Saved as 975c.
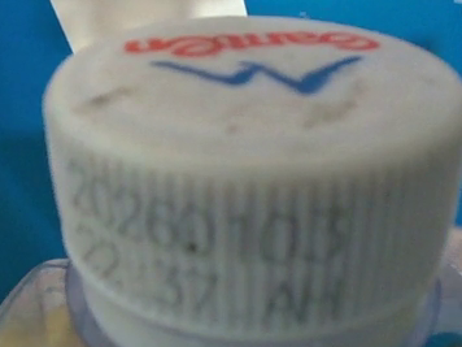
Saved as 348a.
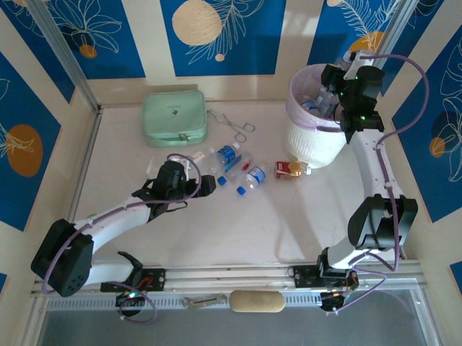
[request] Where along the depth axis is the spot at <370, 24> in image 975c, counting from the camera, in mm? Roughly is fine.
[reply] Maybe 336 mm.
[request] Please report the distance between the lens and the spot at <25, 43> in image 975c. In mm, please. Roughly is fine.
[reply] The depth is 346 mm.
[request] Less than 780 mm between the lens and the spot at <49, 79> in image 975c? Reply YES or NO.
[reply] YES.
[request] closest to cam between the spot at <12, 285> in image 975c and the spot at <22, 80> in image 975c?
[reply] Closer: the spot at <22, 80> in image 975c
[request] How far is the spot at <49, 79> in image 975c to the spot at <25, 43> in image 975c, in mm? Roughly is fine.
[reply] ~30 mm
